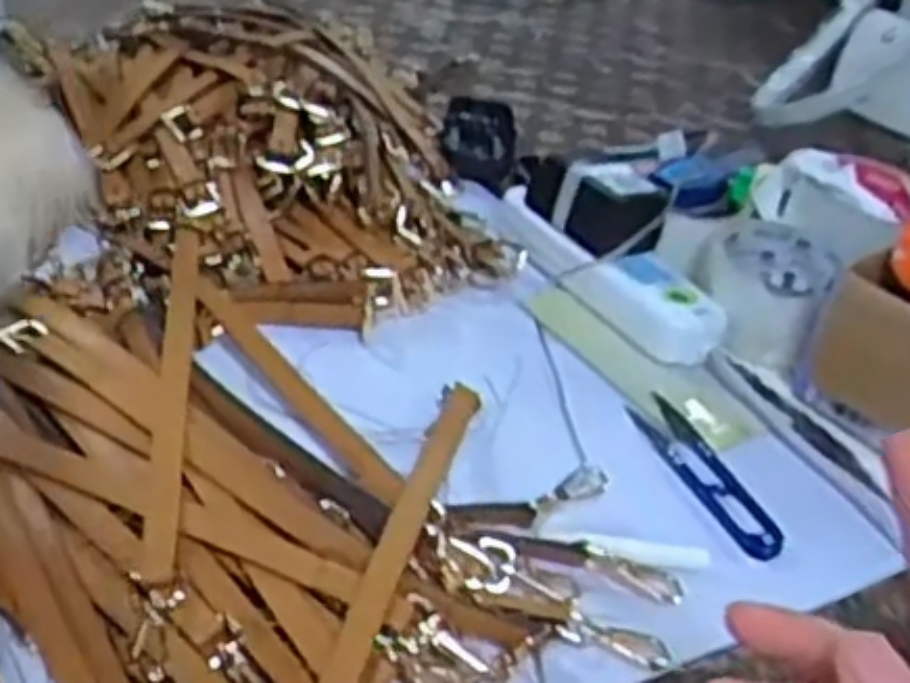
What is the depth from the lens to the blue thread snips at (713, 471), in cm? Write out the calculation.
Opposite edges: (627, 406), (763, 562)
Actual size parallel to the image plane ≈ 10.7 cm
Size in pixels = sqrt((763 - 627)^2 + (562 - 406)^2) = 207 px
Focal length ≈ 1220 px
Depth = focal length * actual size / size in pixels = 1220 * 10.7 / 207 = 63.1 cm
